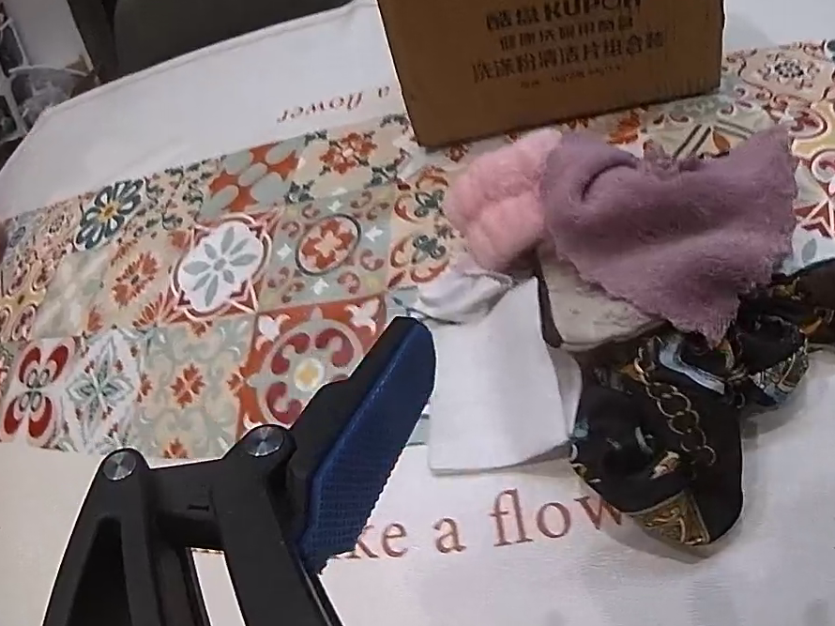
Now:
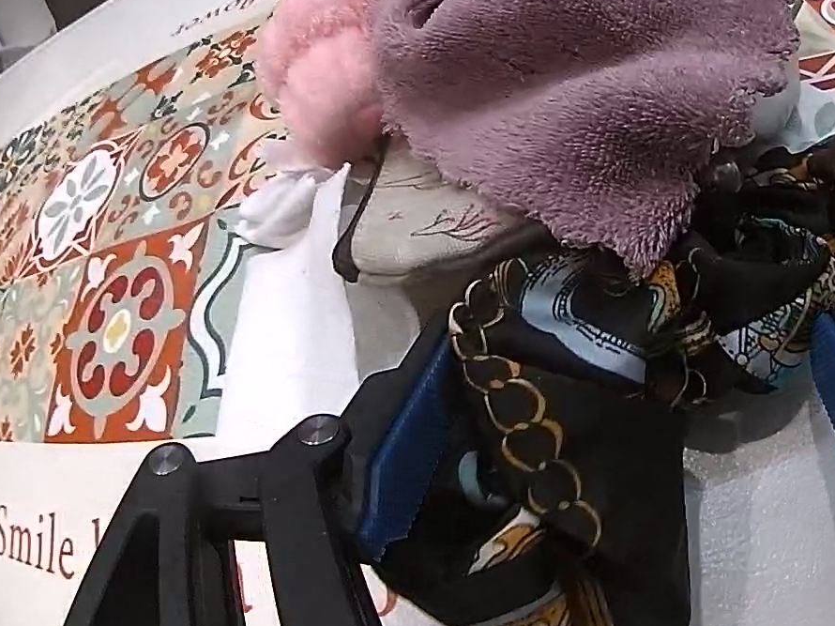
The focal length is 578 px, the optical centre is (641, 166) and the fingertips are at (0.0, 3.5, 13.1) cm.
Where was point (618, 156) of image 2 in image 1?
[704, 287]
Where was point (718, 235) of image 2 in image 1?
[746, 324]
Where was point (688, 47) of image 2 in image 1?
[738, 228]
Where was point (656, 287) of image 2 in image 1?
[725, 351]
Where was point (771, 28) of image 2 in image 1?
[782, 218]
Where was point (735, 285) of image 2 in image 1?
[758, 350]
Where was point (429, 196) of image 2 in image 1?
[594, 301]
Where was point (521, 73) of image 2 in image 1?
[646, 236]
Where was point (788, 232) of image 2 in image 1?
[784, 324]
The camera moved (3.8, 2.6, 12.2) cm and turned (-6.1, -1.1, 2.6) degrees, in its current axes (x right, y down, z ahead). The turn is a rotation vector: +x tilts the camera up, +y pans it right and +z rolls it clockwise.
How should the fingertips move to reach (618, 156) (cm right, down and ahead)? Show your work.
Match in image 1: (704, 287)
Lens distortion: small
Corrected for the turn = (704, 287) rotated by (6.1, 1.1, -2.6) degrees = (718, 221)
Disparity in x = 718 - 618 = 100 px
Pixels from centre = 718 - 641 = 77 px
Depth = (focal length * move right - pixels from centre * move ahead) / disparity = (578 * 3.8 - 77 * 12.2) / 100 = (2196.4 - 939.4) / 100 = 1257 / 100 = 12.6 cm
Right of the camera = (x - centre x) * depth / focal length = (618 - 641) * 12.6 / 578 = -0.5 cm
Down from the camera = (y - centre y) * depth / focal length = (156 - 166) * 12.6 / 578 = -0.2 cm
Offset = (right, down, depth) - fingertips = (-0.5, -0.2, 12.6) - (0.0, 3.5, 13.1) = (-0.5, -3.7, -0.5) cm
If I closed now, would that point be between the fingertips? no
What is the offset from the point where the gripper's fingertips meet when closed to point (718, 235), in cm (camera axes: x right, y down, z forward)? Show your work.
Match in image 1: (746, 324)
Lens distortion: too large to triangulate
Depth ~ 13.7 cm
Right of the camera = (x - centre x) * depth / focal length = (718 - 641) * 13.7 / 578 = 1.8 cm
Down from the camera = (y - centre y) * depth / focal length = (235 - 166) * 13.7 / 578 = 1.6 cm
Offset = (right, down, depth) - fingertips = (1.8, 1.6, 13.7) - (0.0, 3.5, 13.1) = (1.8, -1.9, 0.6) cm
If I closed now, would that point be between the fingertips? maybe
